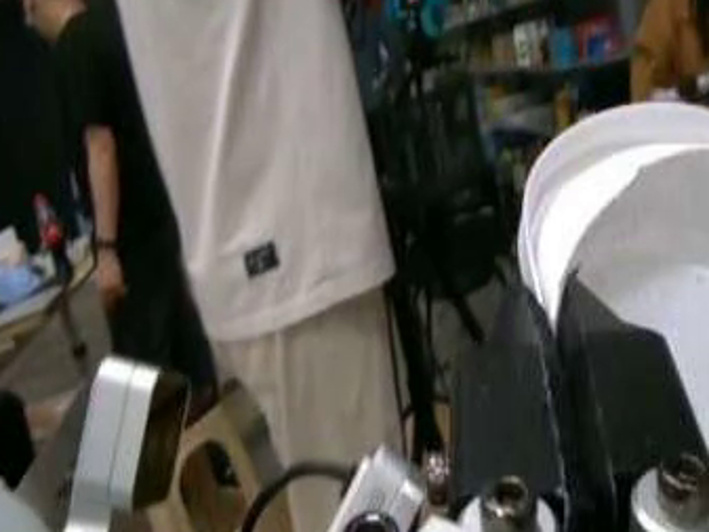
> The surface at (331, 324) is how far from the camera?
Around 1.03 m
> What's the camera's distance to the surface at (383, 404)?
Around 1.08 m
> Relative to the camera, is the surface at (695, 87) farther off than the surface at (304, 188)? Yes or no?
Yes
